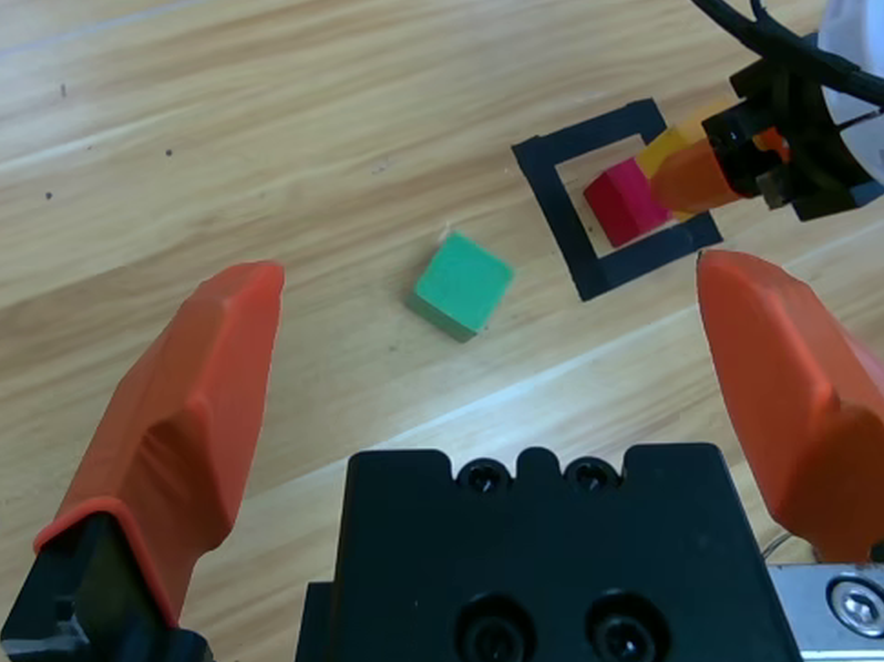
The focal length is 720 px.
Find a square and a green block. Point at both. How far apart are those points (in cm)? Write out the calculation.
Square: pixel (595, 274), depth ≈ 42.4 cm
Green block: pixel (456, 296), depth ≈ 36.6 cm
Difference in the image plane ≈ 8.3 cm
Depth difference = 42.4 - 36.6 = 5.8 cm
Straight-line distance = √(difference in the image plane² + depth difference²) = √(8.3² + 5.8²) = 10.1 cm
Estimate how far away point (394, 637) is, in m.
0.061
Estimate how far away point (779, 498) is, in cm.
10.2
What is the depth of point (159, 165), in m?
0.403
